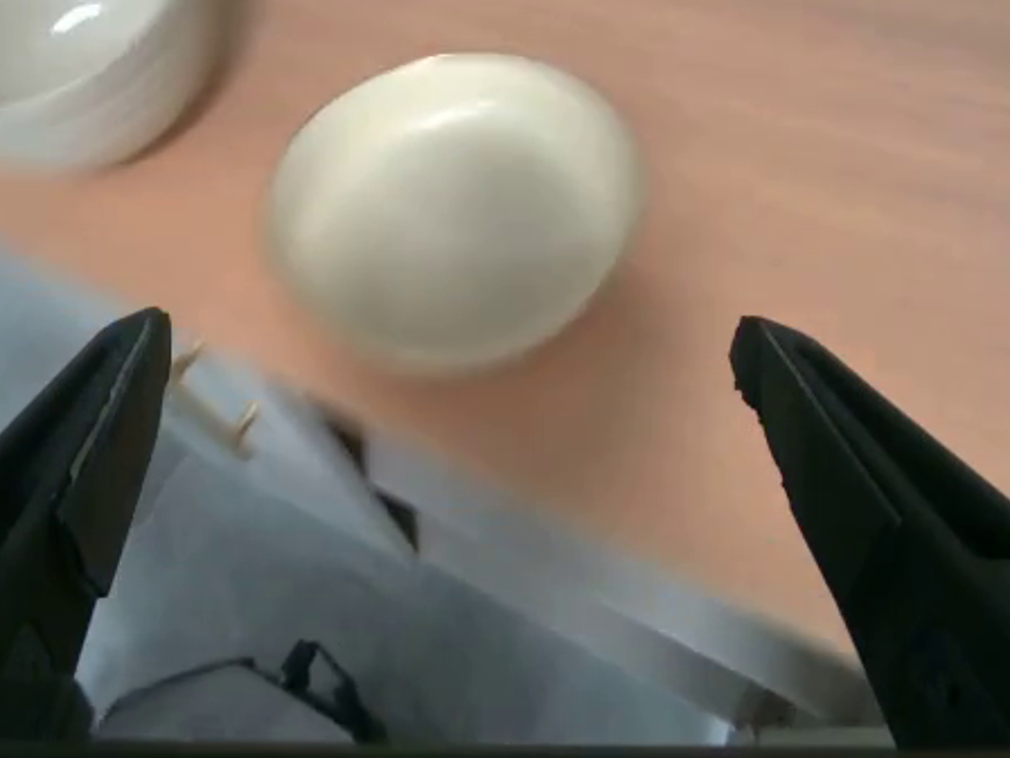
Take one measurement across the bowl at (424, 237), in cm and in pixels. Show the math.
Physical size: about 13.7 cm
Edge pixels: (340, 334), (568, 75)
Size in pixels = sqrt((568 - 340)^2 + (334 - 75)^2) = 345 px
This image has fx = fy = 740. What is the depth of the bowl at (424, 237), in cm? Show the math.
Distance from the camera = focal length * physical size / size in pixels = 740 * 13.7 / 345 = 29.4 cm
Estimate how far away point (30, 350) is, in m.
0.793
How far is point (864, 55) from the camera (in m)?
0.307
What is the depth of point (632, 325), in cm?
25.5
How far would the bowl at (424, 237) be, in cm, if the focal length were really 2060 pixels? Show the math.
Distance from the camera = focal length * physical size / size in pixels = 2060 * 13.7 / 345 = 81.8 cm
